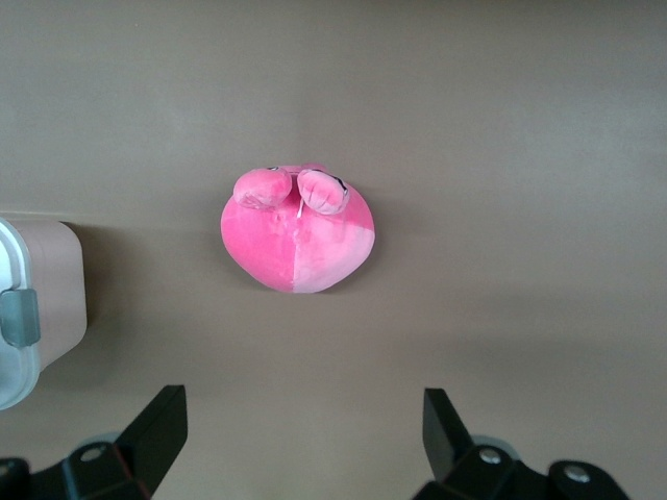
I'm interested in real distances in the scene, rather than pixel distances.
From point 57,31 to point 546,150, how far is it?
2.247ft

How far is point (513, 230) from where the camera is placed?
56.2 cm

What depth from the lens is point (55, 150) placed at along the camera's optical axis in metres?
0.568

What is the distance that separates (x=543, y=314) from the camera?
57.7cm

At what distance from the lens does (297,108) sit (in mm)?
548

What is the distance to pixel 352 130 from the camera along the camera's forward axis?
1.805 feet

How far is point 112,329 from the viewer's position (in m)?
0.606

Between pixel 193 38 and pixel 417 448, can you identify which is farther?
pixel 417 448

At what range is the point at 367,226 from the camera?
496 mm

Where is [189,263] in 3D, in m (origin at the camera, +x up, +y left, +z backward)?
(-0.017, 0.214, -0.586)

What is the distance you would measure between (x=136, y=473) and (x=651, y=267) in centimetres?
67.3

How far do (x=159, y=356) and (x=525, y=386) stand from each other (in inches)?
21.69

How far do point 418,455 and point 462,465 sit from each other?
1.911 feet

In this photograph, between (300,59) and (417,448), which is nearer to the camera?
(300,59)

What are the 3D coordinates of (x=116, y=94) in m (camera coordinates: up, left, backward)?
(0.218, 0.305, -0.554)

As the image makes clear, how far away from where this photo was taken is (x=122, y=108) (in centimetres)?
55.7

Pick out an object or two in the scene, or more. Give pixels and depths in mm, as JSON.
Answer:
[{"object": "grey clip", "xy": [19, 318], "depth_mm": 435}, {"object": "toy", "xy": [297, 240], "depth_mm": 434}]

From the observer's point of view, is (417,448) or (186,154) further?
(417,448)
